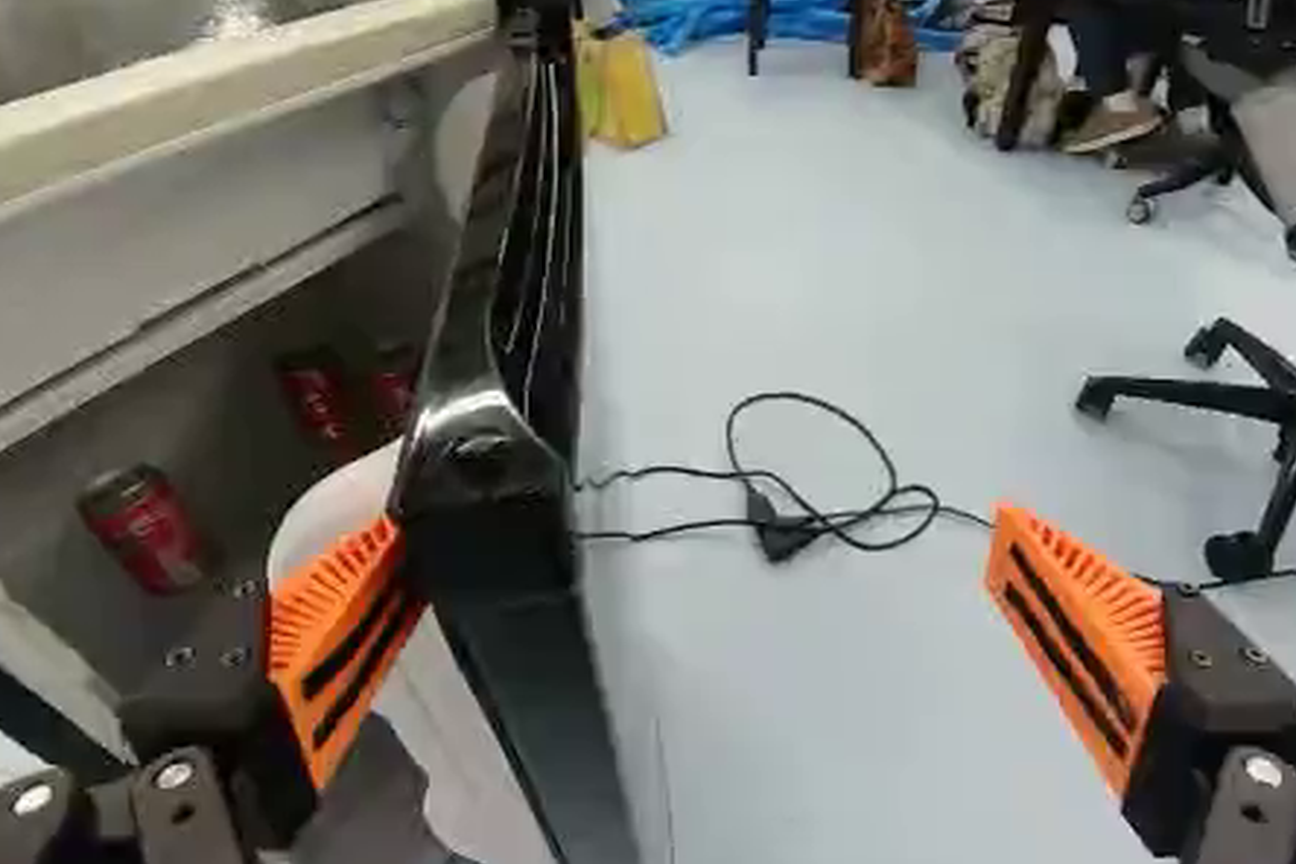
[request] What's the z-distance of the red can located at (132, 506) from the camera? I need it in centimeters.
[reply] ~50.9 cm.
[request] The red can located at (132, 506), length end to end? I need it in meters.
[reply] ~0.111 m.
